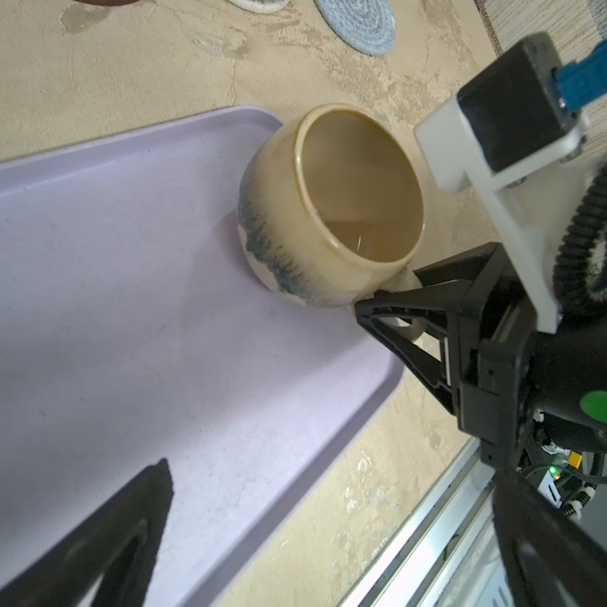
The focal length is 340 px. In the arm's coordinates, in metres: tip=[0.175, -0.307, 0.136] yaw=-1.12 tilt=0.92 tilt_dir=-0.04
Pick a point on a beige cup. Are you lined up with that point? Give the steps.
Beige cup: at (324, 232)
Going straight down, the gripper lands at: (214, 450)
Gap right in the picture: about 0.016 m
Gap up in the picture: about 0.090 m
Picture right, in the arm's axes = (cos(yaw), sin(yaw)) = (cos(-1.12), sin(-1.12)) = (0.436, -0.900)
Picture up, in the arm's axes = (-sin(yaw), cos(yaw)) = (0.900, 0.436)
Move = gap right * picture right + gap up * picture up = 0.016 * (0.436, -0.900) + 0.090 * (0.900, 0.436) = (0.088, 0.025) m
New position = tip + move = (0.175, -0.307) + (0.088, 0.025) = (0.263, -0.282) m
Length of the move = sqrt(0.088^2 + 0.025^2) = 0.091 m
Lined up (within 0.02 m)? 0.091 >= 0.02, so no
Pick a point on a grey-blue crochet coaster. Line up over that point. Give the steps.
Grey-blue crochet coaster: at (361, 19)
Going straight down, the gripper lands at: (214, 450)
Gap right in the picture: about 0.104 m
Gap up in the picture: about 0.364 m
Picture right, in the arm's axes = (cos(yaw), sin(yaw)) = (cos(-1.12), sin(-1.12)) = (0.436, -0.900)
Picture up, in the arm's axes = (-sin(yaw), cos(yaw)) = (0.900, 0.436)
Move = gap right * picture right + gap up * picture up = 0.104 * (0.436, -0.900) + 0.364 * (0.900, 0.436) = (0.373, 0.065) m
New position = tip + move = (0.175, -0.307) + (0.373, 0.065) = (0.548, -0.242) m
Length of the move = sqrt(0.373^2 + 0.065^2) = 0.379 m
Lined up before moving (within 0.02 m)? 0.379 >= 0.02, so no
